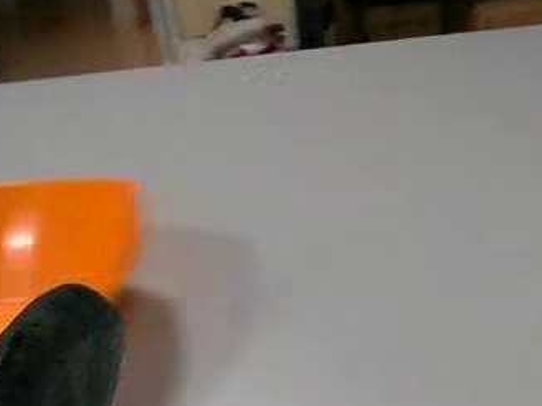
Query: What is the distance between the camera and the point at x=68, y=395?
Result: 7.9 centimeters.
Query: How far is the point at x=200, y=337 from me, looking through this camera?
Result: 33.1 centimeters from the camera.
Query: Checking: how far is the point at x=20, y=212 from my camera right now?
Result: Estimated at 36.8 centimeters.
Query: Please tell me the depth of the point at x=337, y=312 as seen from the camera.
Result: 33.4 centimeters.
Query: I'm wondering how far the point at x=256, y=378 is from the point at x=157, y=352.
Result: Around 5.6 centimeters, point to point.
Query: Tell me how far into the scene the point at x=256, y=378 sits, measured from the camera.
Result: 29.8 centimeters or so.
Query: Tell me how far into the scene the point at x=336, y=302 sits, measured from the camera.
Result: Around 34.1 centimeters.
